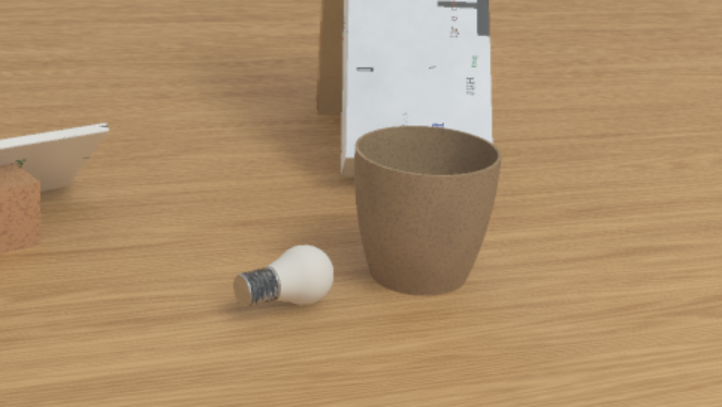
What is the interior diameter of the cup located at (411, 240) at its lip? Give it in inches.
3 inches
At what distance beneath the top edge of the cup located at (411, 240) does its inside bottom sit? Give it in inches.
3 inches
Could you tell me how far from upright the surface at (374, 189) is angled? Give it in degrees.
4°
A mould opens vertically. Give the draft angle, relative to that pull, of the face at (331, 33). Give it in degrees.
1°
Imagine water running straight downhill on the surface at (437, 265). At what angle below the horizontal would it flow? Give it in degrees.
76°
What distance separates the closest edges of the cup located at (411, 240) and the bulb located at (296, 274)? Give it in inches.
1 inch
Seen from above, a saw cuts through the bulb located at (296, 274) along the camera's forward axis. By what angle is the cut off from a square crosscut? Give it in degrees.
36°
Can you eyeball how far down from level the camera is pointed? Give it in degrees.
22°
